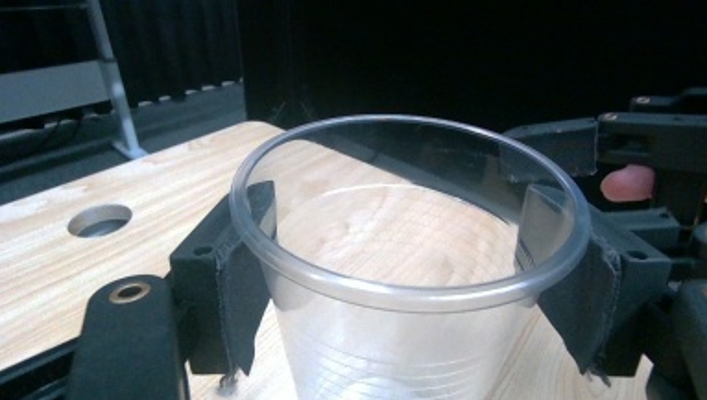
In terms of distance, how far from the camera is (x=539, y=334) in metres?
0.276

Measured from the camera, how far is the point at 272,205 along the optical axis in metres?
0.095

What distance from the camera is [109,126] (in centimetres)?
189.8

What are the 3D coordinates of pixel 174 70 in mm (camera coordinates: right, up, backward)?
(-957, 692, -2157)

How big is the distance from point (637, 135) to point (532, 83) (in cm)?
82.3

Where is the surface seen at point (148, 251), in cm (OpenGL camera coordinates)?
(-16.6, -4.2, -32.7)

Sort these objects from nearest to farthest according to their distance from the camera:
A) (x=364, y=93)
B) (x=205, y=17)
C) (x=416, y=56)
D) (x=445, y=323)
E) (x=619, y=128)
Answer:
(x=445, y=323) → (x=619, y=128) → (x=416, y=56) → (x=364, y=93) → (x=205, y=17)

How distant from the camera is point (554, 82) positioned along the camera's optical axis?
0.860 m

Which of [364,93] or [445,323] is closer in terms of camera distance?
[445,323]

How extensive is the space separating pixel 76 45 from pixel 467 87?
1.638 m

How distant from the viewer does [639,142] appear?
16.0 centimetres

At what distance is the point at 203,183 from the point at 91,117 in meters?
1.905

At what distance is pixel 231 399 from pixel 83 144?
189.9cm

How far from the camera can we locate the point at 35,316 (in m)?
0.269

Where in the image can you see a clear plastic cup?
(395, 345)

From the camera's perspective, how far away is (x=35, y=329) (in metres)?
0.261

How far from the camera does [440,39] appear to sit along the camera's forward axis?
3.296ft

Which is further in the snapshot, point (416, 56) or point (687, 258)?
point (416, 56)
